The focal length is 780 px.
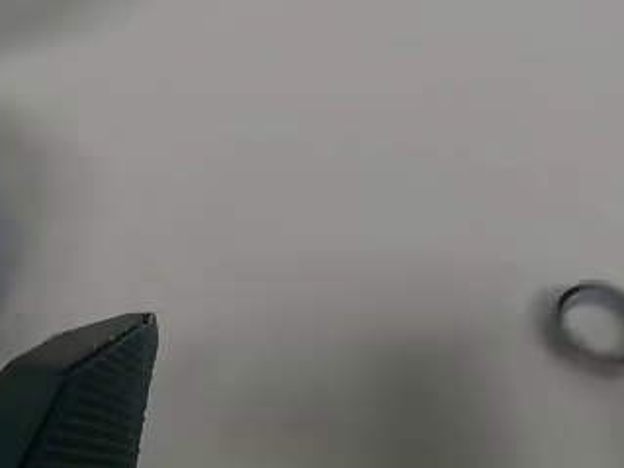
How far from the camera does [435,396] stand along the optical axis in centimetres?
12.8

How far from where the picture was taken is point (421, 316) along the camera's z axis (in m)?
0.140

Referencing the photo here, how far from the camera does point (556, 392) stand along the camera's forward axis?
5.07 inches

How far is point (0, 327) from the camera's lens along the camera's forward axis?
134mm

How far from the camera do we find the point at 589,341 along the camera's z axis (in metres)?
0.137

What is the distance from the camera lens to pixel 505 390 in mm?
129

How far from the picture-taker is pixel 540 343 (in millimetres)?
137

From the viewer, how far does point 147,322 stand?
0.316 feet

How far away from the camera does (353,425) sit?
0.398 ft
